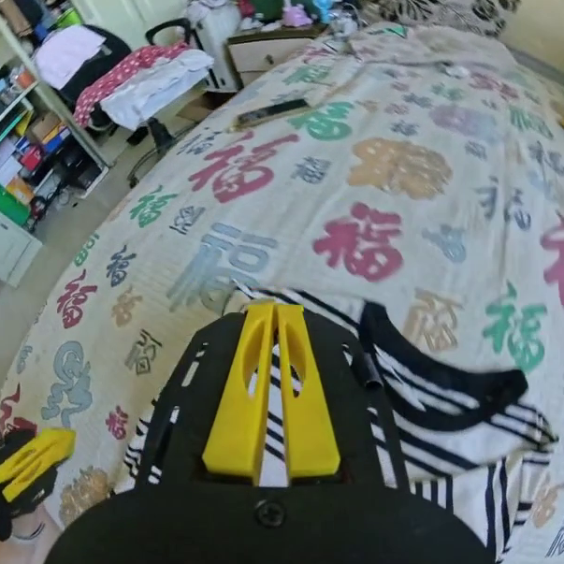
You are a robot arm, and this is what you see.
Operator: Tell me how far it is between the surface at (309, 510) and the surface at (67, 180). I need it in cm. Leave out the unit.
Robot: 210.1
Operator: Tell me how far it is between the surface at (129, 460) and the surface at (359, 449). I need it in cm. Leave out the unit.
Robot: 34.7
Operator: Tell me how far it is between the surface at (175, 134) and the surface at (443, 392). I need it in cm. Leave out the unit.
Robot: 153.4
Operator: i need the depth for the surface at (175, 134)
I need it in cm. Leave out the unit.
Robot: 122.3
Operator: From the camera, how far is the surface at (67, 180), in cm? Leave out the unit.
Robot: 136.1
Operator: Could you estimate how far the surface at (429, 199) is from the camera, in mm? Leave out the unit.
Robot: 341
